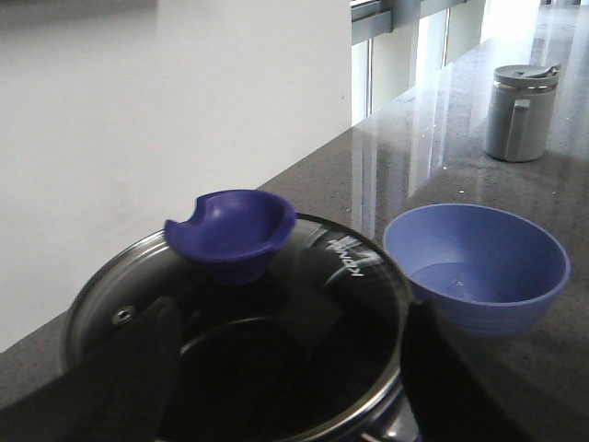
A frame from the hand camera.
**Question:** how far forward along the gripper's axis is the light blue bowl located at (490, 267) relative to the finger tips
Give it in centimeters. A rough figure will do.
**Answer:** 29 centimeters.

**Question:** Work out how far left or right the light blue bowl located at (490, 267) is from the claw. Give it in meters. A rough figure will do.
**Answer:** Right: 0.19 meters.

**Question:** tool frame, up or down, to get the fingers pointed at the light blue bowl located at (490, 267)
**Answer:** Down.

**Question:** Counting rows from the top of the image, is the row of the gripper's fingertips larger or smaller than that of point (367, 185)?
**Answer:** Larger.

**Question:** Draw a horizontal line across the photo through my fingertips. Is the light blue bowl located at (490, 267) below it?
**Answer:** No.

